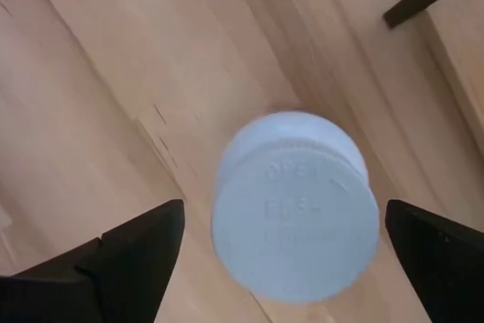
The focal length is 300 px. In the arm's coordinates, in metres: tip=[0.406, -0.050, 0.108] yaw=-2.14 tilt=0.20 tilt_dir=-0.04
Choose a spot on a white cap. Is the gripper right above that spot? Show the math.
White cap: at (295, 206)
Where the gripper would land: (290, 210)
Offset right in the image ≈ 0.002 m
Offset up in the image ≈ 0.010 m
Image right, in the arm's axes = (cos(yaw), sin(yaw)) = (cos(-2.14), sin(-2.14)) = (-0.539, -0.842)
Image up, in the arm's axes = (-sin(yaw), cos(yaw)) = (0.842, -0.539)
Move = offset right × image right + offset up × image up = 0.002 × (-0.539, -0.842) + 0.010 × (0.842, -0.539) = (0.007, -0.007) m
Goal = tip + move = (0.406, -0.050) + (0.007, -0.007) = (0.413, -0.057) m
Length of the move = √(0.007² + (-0.007)²) = 0.010 m
Lined up (within 0.02 m)? 0.010 < 0.02, so yes
